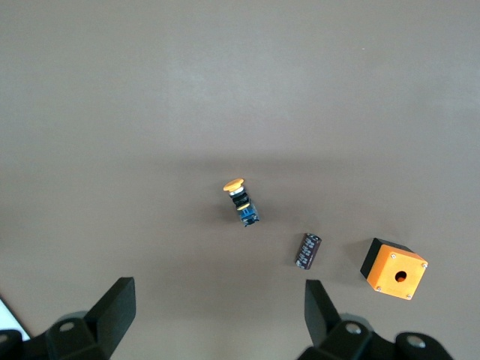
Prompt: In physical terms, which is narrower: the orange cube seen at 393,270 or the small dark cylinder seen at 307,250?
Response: The small dark cylinder.

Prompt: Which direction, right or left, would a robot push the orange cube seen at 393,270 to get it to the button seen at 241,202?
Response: Left.

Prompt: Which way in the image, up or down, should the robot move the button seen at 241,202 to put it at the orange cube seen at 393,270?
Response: Down.

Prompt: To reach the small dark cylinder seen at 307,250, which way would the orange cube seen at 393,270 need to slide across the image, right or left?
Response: Left.

